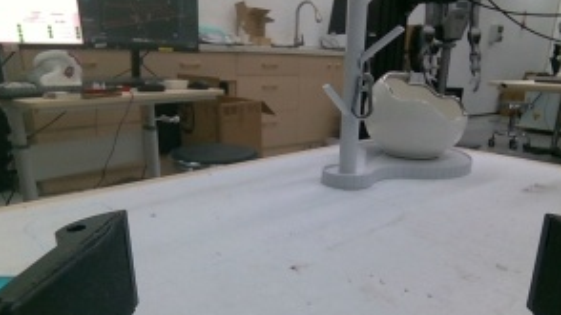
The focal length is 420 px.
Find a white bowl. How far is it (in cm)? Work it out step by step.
Position in the image: (416, 119)
Edge pixels: (372, 102), (457, 142)
Span in the image = √((457 - 372)² + (142 - 102)²) = 94 px
True span ≈ 12.0 cm
Depth = focal length × true span / span in the image = 420 × 12.0 / 94 = 53.6 cm
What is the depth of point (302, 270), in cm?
28.3
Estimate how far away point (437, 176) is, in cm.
50.9
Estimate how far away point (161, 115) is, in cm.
224.6
